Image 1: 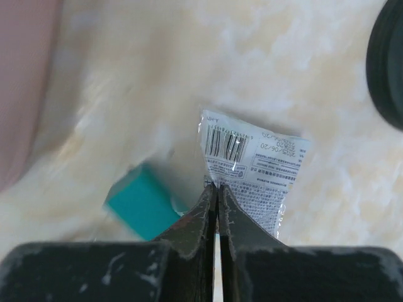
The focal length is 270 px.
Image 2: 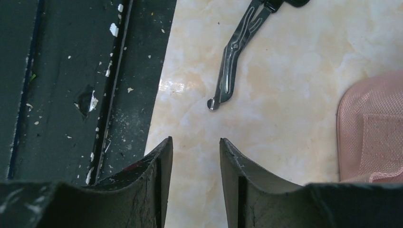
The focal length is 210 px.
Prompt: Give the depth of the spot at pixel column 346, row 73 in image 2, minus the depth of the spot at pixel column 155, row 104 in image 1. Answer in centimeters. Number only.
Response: 2.5

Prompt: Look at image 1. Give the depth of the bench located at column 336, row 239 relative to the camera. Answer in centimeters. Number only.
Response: 20.2

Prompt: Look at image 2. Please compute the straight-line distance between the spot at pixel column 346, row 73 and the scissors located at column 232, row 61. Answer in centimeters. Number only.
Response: 10.4

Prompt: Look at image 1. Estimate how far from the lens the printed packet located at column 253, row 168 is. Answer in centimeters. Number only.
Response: 15.4

